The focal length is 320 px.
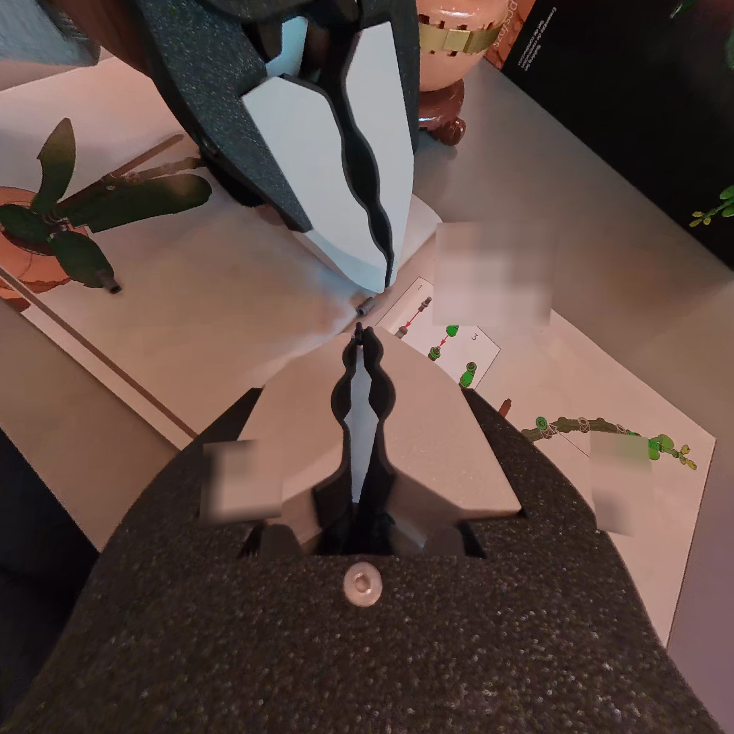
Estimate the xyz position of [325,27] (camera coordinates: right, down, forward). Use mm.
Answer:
(-14, -111, 103)

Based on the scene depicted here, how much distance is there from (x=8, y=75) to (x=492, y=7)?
0.237m

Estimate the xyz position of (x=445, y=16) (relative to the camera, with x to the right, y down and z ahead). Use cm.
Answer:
(3.4, -15.2, 13.7)

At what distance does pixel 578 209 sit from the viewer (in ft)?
0.721

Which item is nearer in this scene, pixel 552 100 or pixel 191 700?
pixel 191 700

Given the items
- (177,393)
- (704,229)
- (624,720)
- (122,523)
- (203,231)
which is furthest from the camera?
(704,229)

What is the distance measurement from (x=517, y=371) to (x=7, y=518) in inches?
12.62

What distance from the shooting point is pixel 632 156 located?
0.753 ft

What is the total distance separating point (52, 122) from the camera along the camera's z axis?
0.155m

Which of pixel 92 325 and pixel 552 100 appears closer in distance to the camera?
pixel 92 325

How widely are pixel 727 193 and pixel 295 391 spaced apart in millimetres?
304

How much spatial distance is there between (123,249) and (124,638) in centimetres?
15.4

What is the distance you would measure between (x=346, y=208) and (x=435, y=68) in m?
0.104

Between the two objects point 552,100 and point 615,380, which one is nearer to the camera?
point 615,380

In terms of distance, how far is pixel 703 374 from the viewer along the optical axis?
19.7 cm

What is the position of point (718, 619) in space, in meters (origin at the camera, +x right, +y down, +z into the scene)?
(0.160, 0.115, 0.151)

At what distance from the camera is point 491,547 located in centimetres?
5.9

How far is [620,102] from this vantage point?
0.216 meters

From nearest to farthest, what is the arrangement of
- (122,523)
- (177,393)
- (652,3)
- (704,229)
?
(122,523), (177,393), (652,3), (704,229)

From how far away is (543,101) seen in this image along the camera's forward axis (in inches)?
9.61

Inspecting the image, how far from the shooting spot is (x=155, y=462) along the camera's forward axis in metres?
0.123

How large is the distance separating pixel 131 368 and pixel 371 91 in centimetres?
13.7

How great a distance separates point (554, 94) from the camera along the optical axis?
0.777 feet
